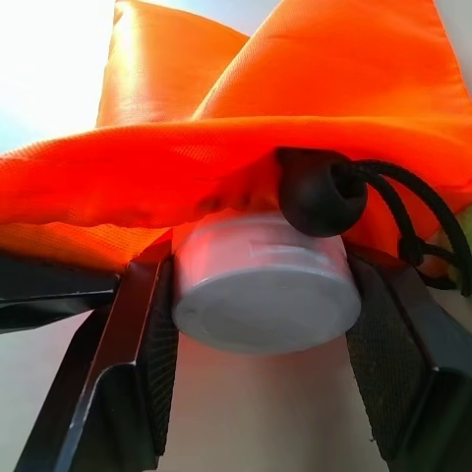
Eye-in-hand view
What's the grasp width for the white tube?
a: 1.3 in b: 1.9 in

a

